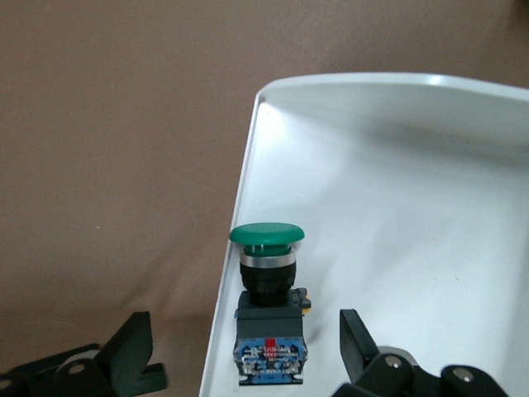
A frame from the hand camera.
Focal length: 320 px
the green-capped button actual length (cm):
3.9
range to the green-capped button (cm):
16.9
